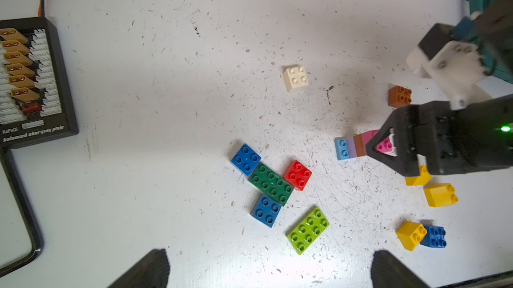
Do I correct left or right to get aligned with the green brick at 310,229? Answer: Right for the green brick at 310,229.
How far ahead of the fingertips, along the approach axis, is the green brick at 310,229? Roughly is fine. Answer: 16 cm more.
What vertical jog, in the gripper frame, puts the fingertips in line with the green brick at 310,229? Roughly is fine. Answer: Shift 16 cm down.
